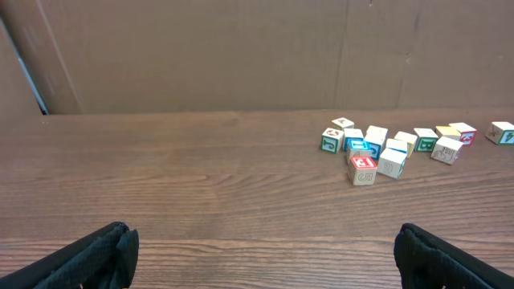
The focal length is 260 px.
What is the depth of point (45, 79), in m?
0.603
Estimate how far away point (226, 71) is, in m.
0.576
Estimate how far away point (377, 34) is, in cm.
52.8
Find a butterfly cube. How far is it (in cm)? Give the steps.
Pixel: (363, 165)
Opposite edges: (362, 156), (362, 185)
Span in the image = 185 - 156 = 29 px
Actual span ≈ 3.9 cm
Depth = focal length × actual span / span in the image = 260 × 3.9 / 29 = 35.0 cm
